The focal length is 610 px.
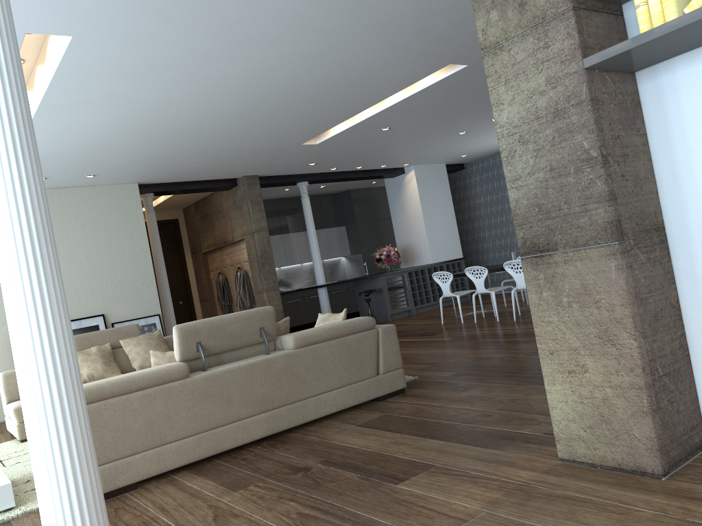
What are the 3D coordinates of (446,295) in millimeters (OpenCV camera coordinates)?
(1478, 503, 9394)

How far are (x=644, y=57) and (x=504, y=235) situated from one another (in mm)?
10819

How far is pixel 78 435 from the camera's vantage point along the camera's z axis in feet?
6.11

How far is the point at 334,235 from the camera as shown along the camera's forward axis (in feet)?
47.3

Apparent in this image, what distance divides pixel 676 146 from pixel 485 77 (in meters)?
4.62

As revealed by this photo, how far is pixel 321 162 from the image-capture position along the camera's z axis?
406 inches

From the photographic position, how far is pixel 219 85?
18.4ft

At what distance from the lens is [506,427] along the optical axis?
3624 millimetres

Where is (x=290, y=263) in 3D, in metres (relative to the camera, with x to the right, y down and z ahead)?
(-1.36, 0.01, 13.63)

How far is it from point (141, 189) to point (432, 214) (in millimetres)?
5879

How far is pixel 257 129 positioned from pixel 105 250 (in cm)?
312

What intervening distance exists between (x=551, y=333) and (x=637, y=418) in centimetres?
51

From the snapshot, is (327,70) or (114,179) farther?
(114,179)

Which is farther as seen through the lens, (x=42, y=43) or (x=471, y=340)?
(x=471, y=340)

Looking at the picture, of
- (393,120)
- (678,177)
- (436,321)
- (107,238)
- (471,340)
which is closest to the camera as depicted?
(678,177)

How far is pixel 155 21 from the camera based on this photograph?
4118mm

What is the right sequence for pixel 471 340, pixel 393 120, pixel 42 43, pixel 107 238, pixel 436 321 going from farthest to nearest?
1. pixel 436 321
2. pixel 107 238
3. pixel 393 120
4. pixel 471 340
5. pixel 42 43

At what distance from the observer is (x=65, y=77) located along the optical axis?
4775 millimetres

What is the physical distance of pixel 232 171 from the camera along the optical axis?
968cm

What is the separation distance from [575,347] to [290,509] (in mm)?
1561

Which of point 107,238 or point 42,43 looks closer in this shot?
point 42,43

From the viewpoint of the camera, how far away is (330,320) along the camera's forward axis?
215 inches

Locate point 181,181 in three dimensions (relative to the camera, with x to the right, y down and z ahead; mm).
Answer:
(-2701, -1304, 9679)
